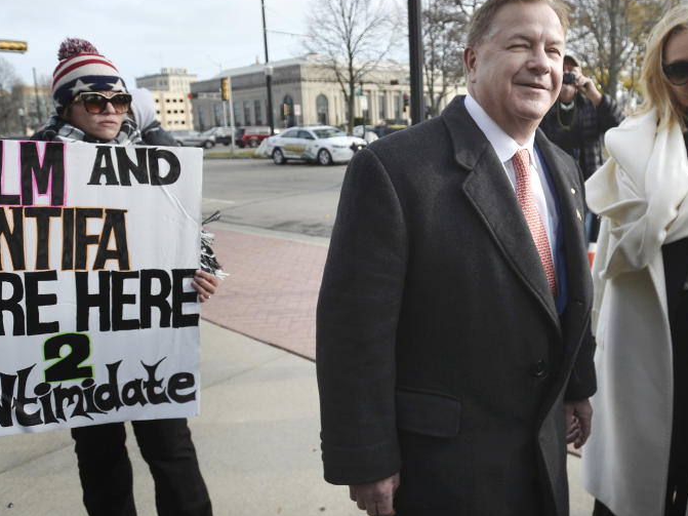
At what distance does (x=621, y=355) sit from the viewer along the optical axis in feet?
7.16

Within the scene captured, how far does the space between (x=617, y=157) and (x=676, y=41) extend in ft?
1.42

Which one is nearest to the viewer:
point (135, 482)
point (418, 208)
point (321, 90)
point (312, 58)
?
point (418, 208)

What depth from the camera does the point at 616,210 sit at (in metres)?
2.14

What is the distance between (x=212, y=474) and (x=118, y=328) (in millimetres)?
1135

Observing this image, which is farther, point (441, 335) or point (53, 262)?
point (53, 262)

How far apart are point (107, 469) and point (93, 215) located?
3.11 ft

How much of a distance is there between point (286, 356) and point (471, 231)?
3289 mm

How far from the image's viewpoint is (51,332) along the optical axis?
2.22 metres

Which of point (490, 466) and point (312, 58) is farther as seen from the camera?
point (312, 58)

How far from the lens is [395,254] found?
142 centimetres

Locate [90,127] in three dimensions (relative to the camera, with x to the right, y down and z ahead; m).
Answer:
(-0.90, -0.47, 2.29)

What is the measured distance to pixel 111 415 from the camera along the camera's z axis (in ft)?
7.44

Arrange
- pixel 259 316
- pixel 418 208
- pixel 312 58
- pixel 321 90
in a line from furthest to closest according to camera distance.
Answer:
1. pixel 321 90
2. pixel 312 58
3. pixel 259 316
4. pixel 418 208

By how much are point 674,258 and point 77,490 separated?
2.78m

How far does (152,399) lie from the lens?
7.58 feet

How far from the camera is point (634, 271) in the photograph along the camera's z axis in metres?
2.13

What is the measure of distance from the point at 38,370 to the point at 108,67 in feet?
3.61

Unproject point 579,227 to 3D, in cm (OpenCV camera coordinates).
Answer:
(66, -9, 169)

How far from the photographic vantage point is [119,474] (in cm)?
241

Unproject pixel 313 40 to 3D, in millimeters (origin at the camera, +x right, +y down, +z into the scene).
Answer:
(-1646, -11943, 34074)

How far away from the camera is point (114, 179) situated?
226 cm

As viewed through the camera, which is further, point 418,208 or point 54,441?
point 54,441
